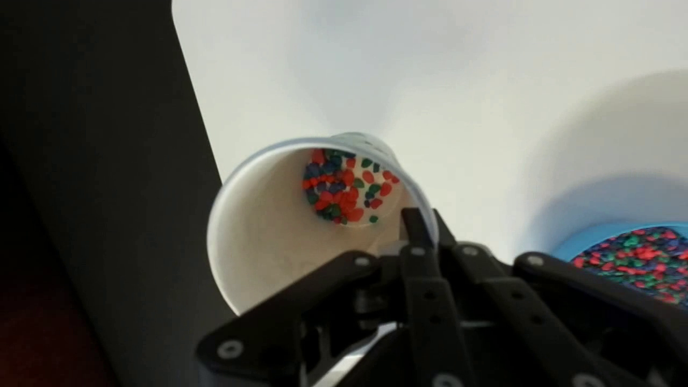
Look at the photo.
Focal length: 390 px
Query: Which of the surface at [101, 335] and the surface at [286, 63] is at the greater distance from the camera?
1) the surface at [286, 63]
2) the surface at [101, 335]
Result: 2) the surface at [101, 335]
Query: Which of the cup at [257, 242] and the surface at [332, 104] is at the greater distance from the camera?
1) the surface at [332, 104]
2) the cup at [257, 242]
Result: 1) the surface at [332, 104]
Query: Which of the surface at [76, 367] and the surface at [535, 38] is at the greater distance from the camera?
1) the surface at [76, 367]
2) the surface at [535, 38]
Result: 1) the surface at [76, 367]
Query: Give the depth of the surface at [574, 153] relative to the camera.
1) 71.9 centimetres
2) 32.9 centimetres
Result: 2) 32.9 centimetres
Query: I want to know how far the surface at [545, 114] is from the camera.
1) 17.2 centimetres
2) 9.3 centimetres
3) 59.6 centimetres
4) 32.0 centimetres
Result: 4) 32.0 centimetres
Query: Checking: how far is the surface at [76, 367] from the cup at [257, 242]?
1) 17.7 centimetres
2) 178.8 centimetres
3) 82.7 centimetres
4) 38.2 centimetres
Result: 3) 82.7 centimetres
